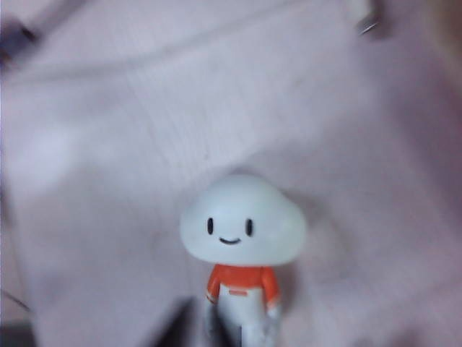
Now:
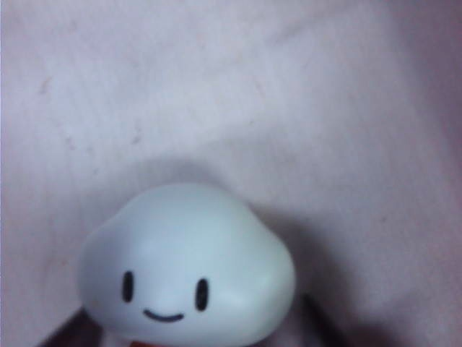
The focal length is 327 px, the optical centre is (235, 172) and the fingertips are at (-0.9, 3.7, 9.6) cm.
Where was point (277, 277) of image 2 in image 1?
[294, 223]
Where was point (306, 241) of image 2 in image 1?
[317, 210]
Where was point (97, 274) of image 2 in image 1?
[194, 222]
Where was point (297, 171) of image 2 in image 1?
[308, 167]
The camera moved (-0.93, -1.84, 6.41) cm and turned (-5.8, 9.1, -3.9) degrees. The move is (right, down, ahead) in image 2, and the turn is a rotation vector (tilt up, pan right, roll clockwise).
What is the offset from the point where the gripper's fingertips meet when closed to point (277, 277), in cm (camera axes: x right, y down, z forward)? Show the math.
Match in image 1: (294, 223)
Lens distortion: small
Without the rotation = (294, 223) rotated by (5.8, -9.1, 3.9) degrees = (239, 191)
Shift in y = 191 − 277 = -86 px
Pixels from centre = 191 − 172 = 19 px
Depth = (focal length × move down − pixels from centre × move ahead) ÷ shift = (327 × (-1.84) − 19 × 6.41) ÷ (-86) = (-601.68 − 121.79) ÷ (-86) = -723.47 ÷ (-86) = 8.4 cm
Right of the camera = (x − centre x) × depth ÷ focal length = (277 − 235) × 8.4 ÷ 327 = 1.1 cm
Down from the camera = (y − centre y) × depth ÷ focal length = (277 − 172) × 8.4 ÷ 327 = 2.7 cm
From the fingertips = (right, down, depth) − fingertips = (1.1, 2.7, 8.4) − (-0.9, 3.7, 9.6) = (2.0, -1.0, -1.2) cm
Would closing now pinch that exact spot? maybe
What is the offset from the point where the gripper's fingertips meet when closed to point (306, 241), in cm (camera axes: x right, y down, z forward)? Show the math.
Match in image 1: (317, 210)
Lens distortion: small
Without the rotation = (317, 210) rotated by (5.8, -9.1, 3.9) degrees = (262, 180)
Shift in y = 180 − 241 = -61 px
Pixels from centre = 180 − 172 = 8 px
Depth = (focal length × move down − pixels from centre × move ahead) ÷ shift = (327 × (-1.84) − 8 × 6.41) ÷ (-61) = (-601.68 − 51.28) ÷ (-61) = -652.96 ÷ (-61) = 10.7 cm
Right of the camera = (x − centre x) × depth ÷ focal length = (306 − 235) × 10.7 ÷ 327 = 2.3 cm
Down from the camera = (y − centre y) × depth ÷ focal length = (241 − 172) × 10.7 ÷ 327 = 2.3 cm
From the fingertips = (right, down, depth) − fingertips = (2.3, 2.3, 10.7) − (-0.9, 3.7, 9.6) = (3.2, -1.4, 1.1) cm
Would closing now pinch that exact spot? no
